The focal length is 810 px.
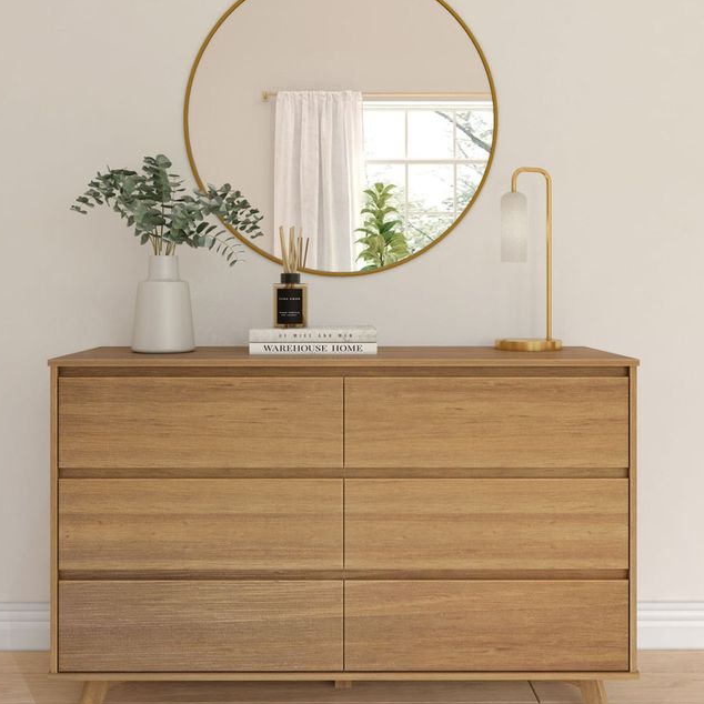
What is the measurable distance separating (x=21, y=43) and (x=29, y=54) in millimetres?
40

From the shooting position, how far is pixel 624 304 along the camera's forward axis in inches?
96.8

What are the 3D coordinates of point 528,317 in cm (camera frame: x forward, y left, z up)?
(247, -54, 11)

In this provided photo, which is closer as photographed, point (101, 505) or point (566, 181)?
point (101, 505)

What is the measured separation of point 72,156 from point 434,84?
111 cm

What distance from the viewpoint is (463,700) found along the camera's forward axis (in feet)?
7.13

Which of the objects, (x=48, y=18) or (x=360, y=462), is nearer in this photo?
(x=360, y=462)

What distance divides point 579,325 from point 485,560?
86 centimetres

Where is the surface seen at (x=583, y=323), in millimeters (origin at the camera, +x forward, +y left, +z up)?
(2459, -703, 86)

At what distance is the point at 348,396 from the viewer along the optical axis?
1.92m

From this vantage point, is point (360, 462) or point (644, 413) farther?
point (644, 413)

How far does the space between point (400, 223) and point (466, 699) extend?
1.36 m

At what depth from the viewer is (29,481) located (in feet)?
8.12

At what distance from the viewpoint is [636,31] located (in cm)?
242

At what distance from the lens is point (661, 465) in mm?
2491

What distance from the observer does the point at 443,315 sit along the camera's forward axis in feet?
8.08

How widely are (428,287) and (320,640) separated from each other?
108 cm

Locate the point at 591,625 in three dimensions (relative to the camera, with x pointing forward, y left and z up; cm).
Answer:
(194, -57, -66)

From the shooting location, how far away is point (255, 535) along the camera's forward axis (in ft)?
6.32

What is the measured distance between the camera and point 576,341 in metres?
2.46

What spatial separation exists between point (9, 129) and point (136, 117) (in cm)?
38
